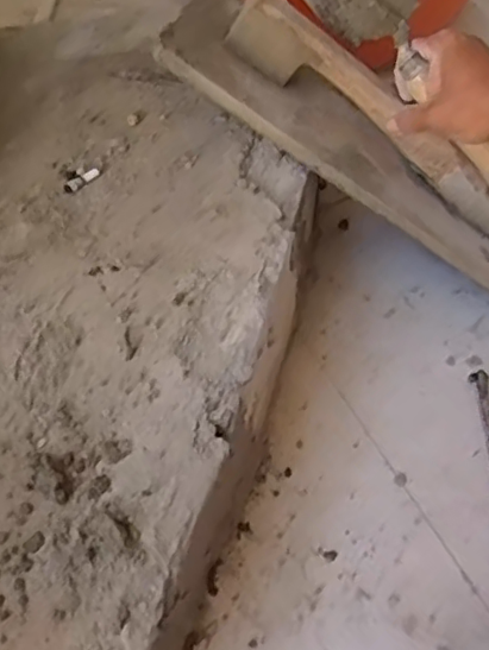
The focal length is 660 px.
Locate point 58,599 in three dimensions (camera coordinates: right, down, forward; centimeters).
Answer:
(-11.0, 16.3, 41.2)

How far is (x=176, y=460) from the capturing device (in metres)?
0.454

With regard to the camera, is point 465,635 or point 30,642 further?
point 465,635

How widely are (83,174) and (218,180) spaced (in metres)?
0.119

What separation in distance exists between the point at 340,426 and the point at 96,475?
0.263 m

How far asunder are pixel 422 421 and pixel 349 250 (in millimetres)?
211

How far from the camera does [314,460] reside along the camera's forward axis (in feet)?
2.022

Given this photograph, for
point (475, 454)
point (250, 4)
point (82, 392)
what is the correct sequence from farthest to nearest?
point (475, 454)
point (250, 4)
point (82, 392)

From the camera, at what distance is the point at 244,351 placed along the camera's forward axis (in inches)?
19.51

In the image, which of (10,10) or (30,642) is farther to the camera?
(10,10)

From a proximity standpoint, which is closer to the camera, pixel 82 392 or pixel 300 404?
pixel 82 392

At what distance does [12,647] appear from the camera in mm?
399

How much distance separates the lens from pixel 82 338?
0.499 m

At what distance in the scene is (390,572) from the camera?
0.572 metres

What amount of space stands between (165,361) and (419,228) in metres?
0.273

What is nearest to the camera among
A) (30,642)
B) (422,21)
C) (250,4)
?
(30,642)

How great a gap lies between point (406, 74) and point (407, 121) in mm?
40

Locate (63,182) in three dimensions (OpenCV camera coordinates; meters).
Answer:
(-0.158, -0.125, 0.576)

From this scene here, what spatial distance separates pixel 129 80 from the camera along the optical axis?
0.641 metres

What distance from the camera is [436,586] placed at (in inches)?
22.29

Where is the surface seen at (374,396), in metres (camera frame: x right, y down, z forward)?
(0.126, 0.069, 0.644)

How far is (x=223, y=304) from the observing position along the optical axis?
51.4cm

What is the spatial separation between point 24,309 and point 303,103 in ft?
1.018
